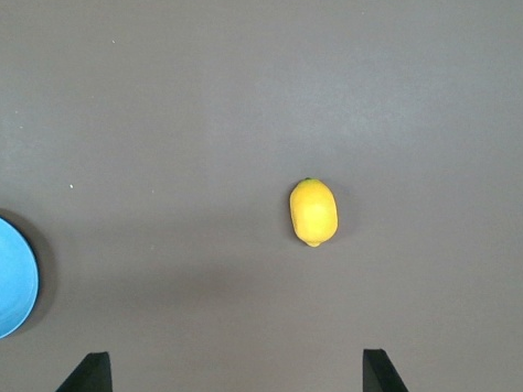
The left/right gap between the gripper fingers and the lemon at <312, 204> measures 0.08 metres to the right.
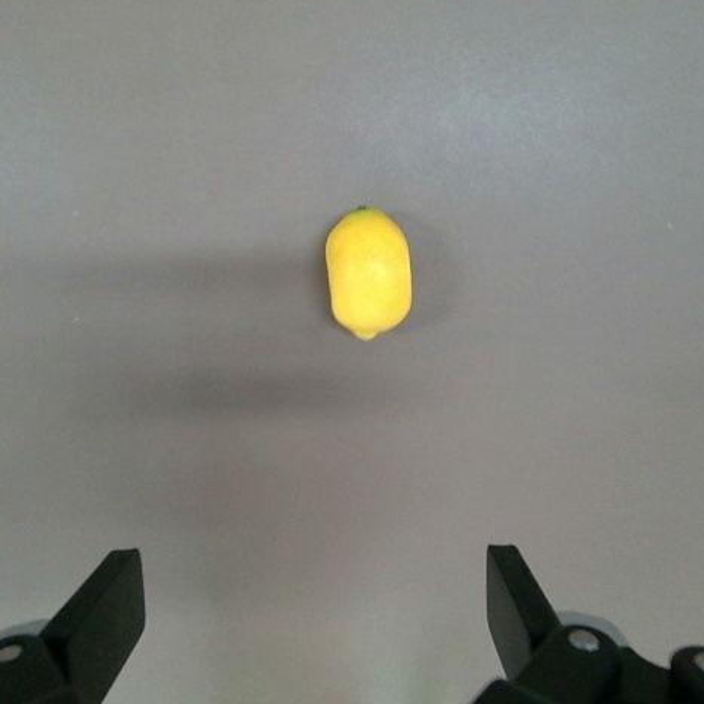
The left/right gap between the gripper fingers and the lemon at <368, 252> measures 0.02 metres to the right.
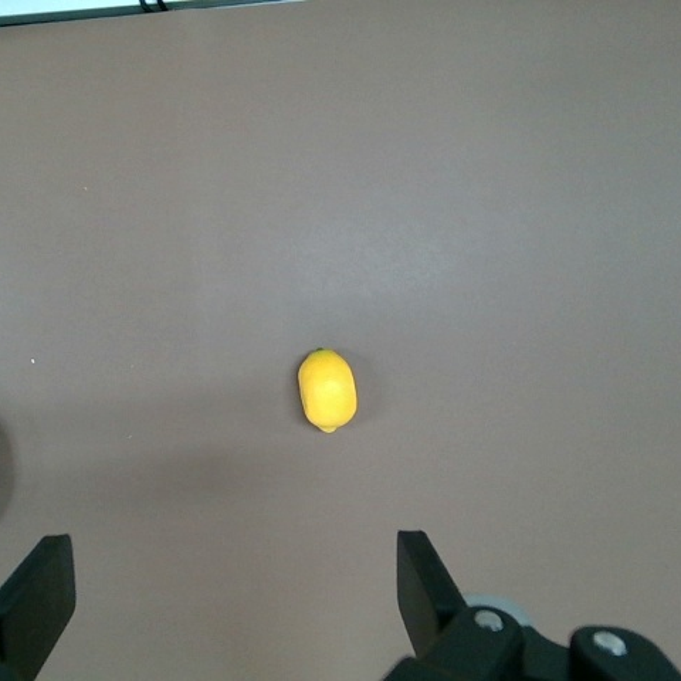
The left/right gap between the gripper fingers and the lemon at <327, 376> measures 0.07 metres to the right.
